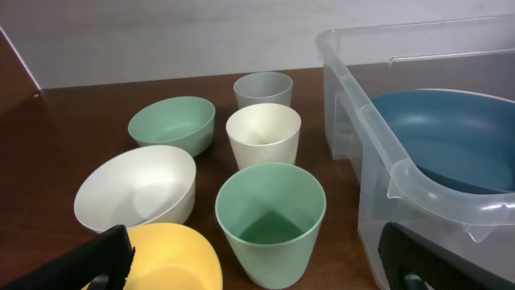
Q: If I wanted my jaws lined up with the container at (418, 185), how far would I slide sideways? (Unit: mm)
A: right: 76
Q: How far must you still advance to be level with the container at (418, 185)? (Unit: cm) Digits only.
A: 3.0
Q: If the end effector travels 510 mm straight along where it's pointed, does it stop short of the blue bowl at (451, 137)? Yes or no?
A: no
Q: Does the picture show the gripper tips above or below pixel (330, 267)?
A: above
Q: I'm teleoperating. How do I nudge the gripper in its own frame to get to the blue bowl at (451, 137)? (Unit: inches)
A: right: 9.5, down: 2.4 and forward: 8.8
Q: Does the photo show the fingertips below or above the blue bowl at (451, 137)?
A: below
